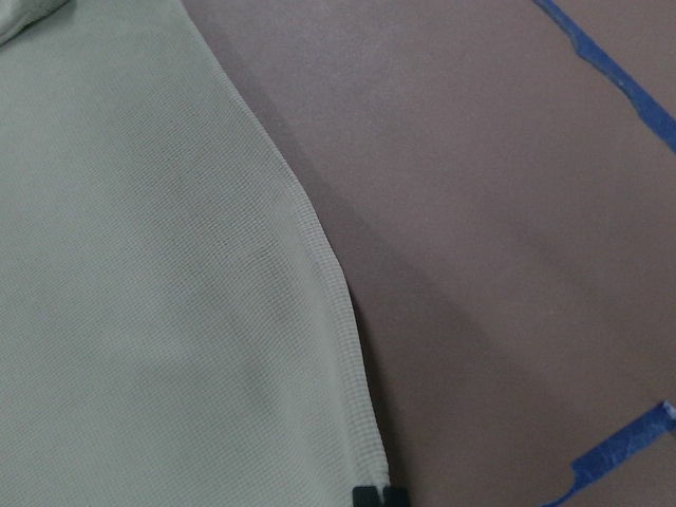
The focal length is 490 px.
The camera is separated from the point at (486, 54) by 23.7 cm.
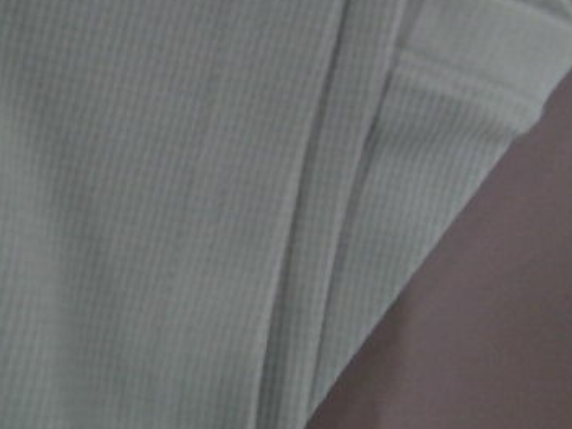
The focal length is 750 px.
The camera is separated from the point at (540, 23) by 17.2 cm.
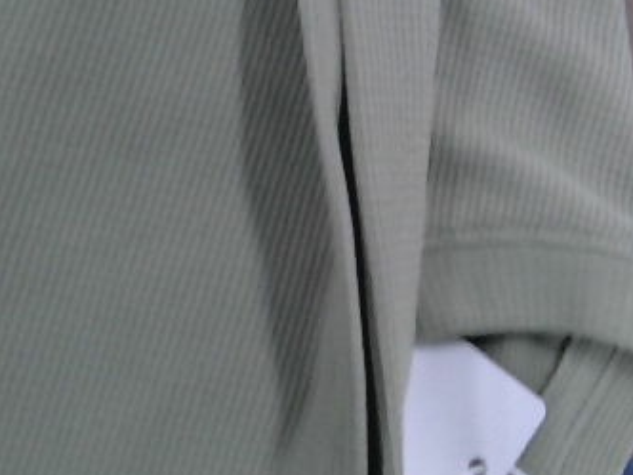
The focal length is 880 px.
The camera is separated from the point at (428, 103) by 18.3 cm.
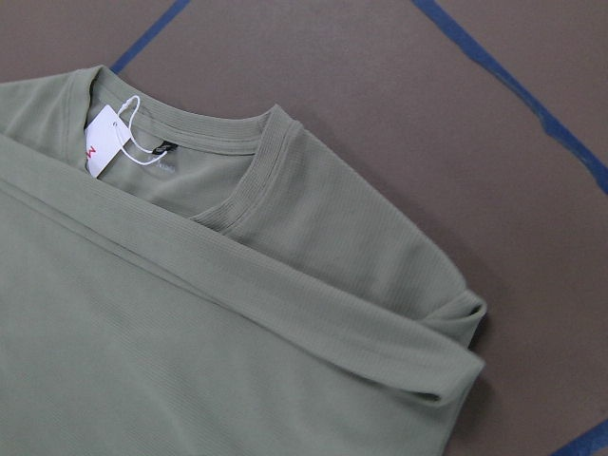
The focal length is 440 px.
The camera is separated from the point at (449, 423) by 25.0 cm.
